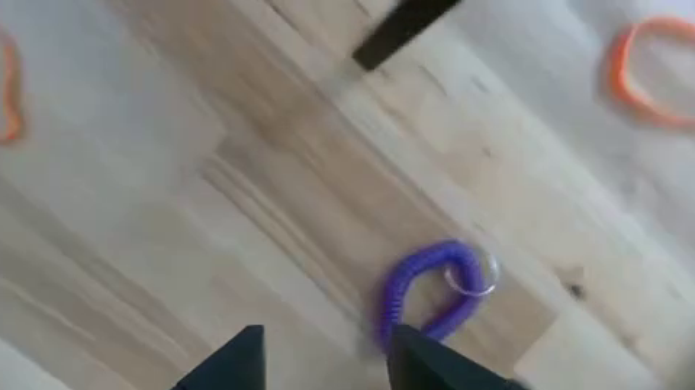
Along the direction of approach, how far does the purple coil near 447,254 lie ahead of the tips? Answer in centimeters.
10.3 centimeters
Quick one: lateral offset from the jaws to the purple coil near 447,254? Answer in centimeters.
5.9 centimeters to the right
